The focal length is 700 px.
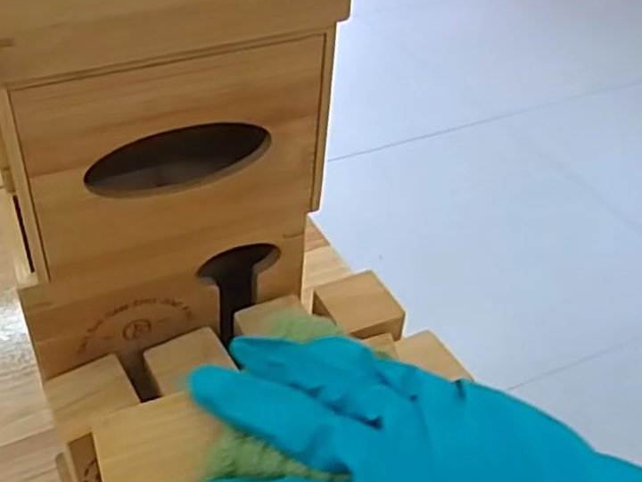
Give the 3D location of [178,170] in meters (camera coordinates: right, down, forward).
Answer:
(-0.088, -0.043, 0.419)

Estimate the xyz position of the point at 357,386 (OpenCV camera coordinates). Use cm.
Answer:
(1.4, 6.2, 31.5)

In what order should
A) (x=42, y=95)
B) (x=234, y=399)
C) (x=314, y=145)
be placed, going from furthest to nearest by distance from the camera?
1. (x=314, y=145)
2. (x=234, y=399)
3. (x=42, y=95)

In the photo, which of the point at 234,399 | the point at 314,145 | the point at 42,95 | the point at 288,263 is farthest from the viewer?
the point at 288,263

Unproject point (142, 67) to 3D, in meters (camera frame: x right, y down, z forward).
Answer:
(-0.079, -0.076, 0.293)

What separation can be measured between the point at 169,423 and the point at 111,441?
0.03 m

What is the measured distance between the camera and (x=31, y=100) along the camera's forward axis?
28.0 cm

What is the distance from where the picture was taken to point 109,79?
0.29 meters

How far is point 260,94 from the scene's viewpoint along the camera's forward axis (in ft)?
1.10

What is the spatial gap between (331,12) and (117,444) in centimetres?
21.6

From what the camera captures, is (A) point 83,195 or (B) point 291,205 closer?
(A) point 83,195

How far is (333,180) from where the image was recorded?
6.803 feet

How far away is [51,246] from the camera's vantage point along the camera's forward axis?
33.5 cm

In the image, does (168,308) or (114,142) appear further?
(168,308)

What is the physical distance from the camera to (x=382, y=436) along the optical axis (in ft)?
0.96

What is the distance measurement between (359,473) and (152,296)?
16.5 cm

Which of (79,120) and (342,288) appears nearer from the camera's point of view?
(79,120)

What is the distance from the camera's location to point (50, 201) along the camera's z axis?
0.32 metres

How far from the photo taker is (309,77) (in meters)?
0.34

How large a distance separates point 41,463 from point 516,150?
1792mm

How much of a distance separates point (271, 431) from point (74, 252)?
0.437 feet

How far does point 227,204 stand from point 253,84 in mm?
71

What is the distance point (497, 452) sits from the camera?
0.29 m
